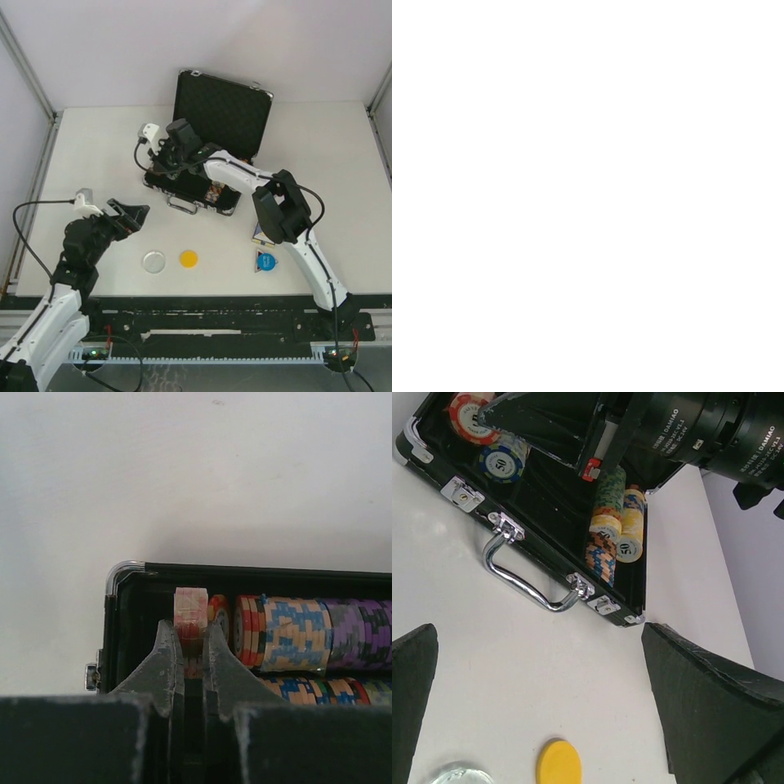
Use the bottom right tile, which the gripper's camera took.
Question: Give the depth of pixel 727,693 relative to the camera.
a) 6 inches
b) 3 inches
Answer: b)

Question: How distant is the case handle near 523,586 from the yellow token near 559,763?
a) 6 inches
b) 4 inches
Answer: a)

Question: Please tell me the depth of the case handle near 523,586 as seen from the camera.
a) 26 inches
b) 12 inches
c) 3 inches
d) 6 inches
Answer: b)

